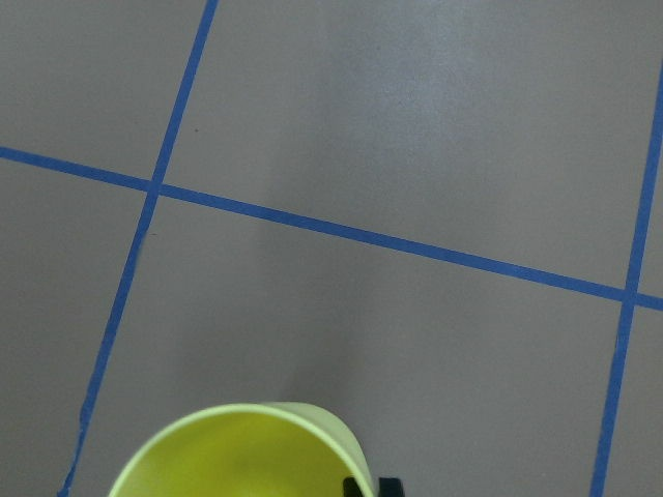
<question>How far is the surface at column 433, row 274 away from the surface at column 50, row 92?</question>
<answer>Just about 37.2 cm.</answer>
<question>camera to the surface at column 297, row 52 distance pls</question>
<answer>I'd estimate 42.3 cm.</answer>
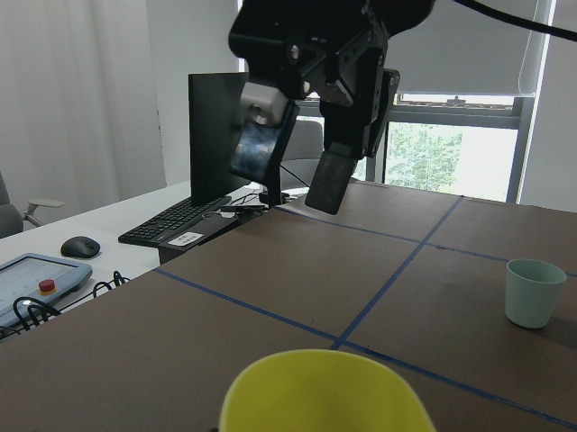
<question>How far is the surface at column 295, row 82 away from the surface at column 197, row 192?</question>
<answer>Just about 79.7 cm.</answer>
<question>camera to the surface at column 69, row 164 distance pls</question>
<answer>I'd estimate 259.4 cm.</answer>
